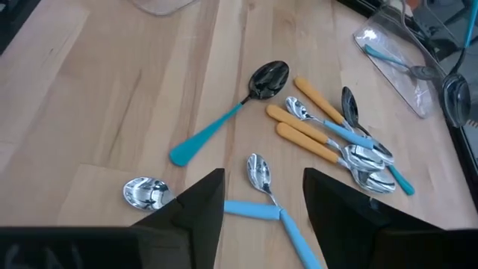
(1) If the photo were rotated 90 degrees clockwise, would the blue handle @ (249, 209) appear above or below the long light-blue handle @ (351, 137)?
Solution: above
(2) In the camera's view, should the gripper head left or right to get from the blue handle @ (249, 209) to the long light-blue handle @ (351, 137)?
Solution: right
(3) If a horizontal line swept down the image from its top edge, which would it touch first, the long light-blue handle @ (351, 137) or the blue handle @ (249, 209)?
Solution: the long light-blue handle
